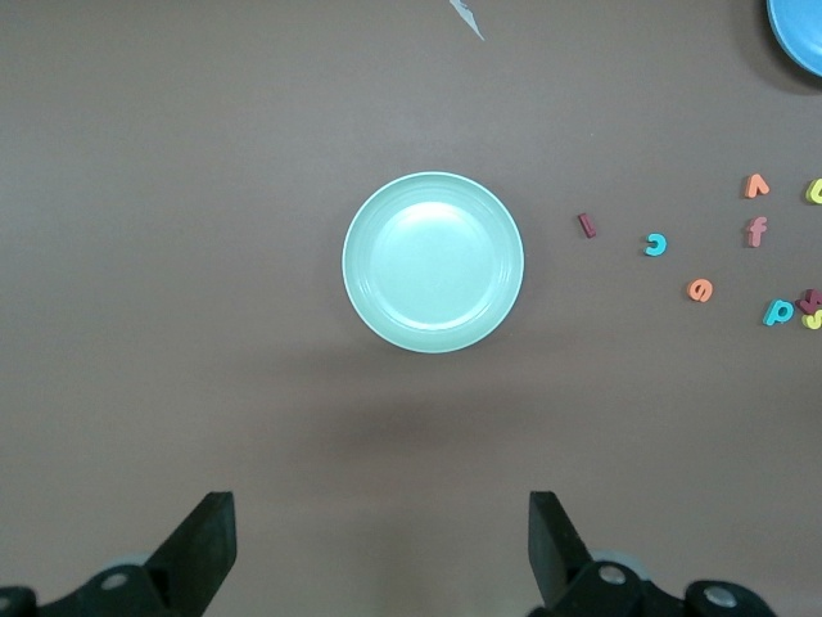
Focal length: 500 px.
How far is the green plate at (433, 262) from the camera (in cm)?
54.4
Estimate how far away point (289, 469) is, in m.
0.604
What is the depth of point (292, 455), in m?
0.601
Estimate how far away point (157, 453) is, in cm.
60.2
